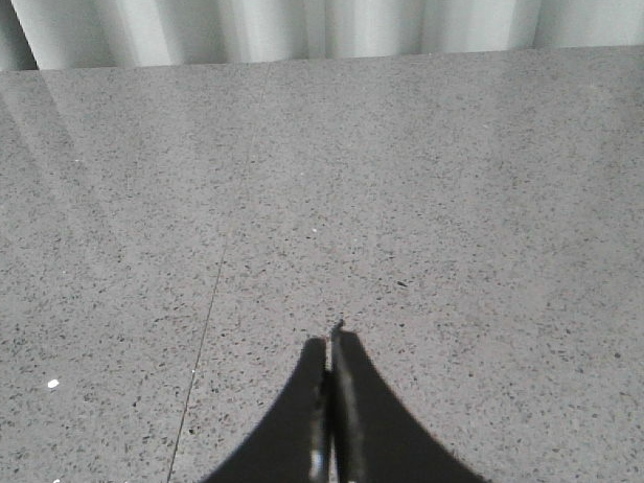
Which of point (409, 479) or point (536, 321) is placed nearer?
point (409, 479)

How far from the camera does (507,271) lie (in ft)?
1.12

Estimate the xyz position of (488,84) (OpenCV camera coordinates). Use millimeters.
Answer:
(174, -164, 538)

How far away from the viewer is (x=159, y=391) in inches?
11.32

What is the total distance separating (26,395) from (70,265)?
10.4 cm

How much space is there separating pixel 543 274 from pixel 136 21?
514mm

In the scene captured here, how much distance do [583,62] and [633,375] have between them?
408mm

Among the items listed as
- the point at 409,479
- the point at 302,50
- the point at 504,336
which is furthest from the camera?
the point at 302,50

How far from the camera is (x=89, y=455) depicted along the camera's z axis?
263mm

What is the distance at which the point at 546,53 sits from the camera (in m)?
0.58

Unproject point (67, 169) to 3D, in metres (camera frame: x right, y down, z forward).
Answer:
(-0.225, -0.063, 0.458)

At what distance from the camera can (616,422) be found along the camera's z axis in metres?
0.26

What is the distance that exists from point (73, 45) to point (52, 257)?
363 mm

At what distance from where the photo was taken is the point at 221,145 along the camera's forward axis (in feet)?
1.56

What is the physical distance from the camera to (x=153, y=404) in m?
0.28

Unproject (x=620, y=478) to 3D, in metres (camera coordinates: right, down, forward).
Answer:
(0.138, 0.110, 0.242)

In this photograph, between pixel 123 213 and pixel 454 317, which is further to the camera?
pixel 123 213

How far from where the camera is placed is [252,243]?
14.71 inches

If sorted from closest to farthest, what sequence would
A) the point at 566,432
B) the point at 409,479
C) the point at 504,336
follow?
the point at 409,479
the point at 566,432
the point at 504,336

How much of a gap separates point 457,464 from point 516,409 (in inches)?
8.91

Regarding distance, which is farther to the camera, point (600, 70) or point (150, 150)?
point (600, 70)

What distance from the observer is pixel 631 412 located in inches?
10.43

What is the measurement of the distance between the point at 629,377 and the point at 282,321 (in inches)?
7.67
